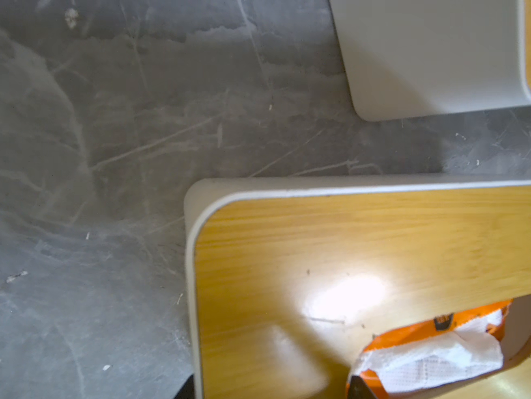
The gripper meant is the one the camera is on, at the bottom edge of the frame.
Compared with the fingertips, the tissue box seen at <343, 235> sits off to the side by 2.1 cm to the right.
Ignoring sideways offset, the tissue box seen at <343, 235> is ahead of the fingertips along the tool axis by 0.8 cm.
